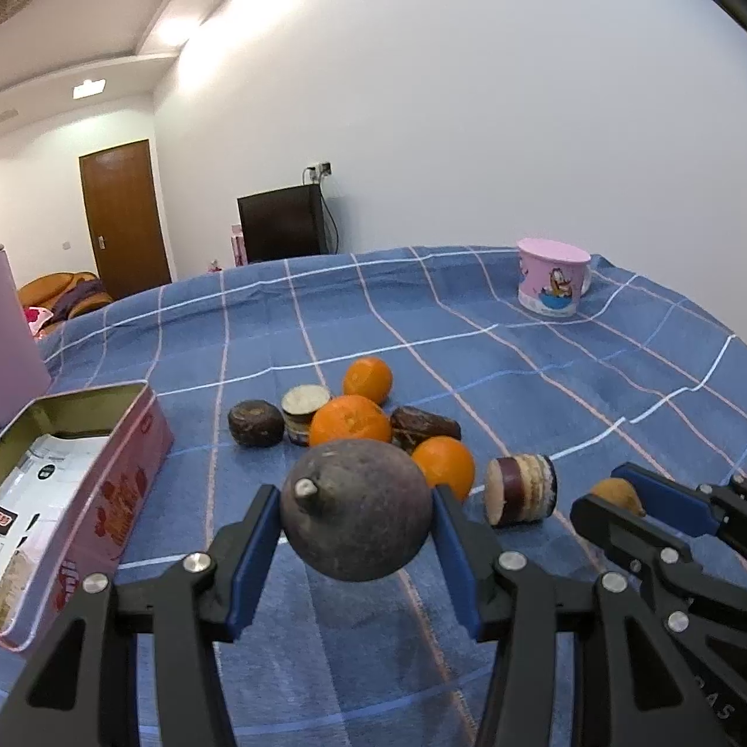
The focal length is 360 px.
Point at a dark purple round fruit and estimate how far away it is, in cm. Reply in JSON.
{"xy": [356, 502], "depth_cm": 9.5}
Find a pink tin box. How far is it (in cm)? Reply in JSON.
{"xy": [92, 528], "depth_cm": 13.7}
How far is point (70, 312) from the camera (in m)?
2.378
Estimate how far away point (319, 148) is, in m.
1.436
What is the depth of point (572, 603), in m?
0.062
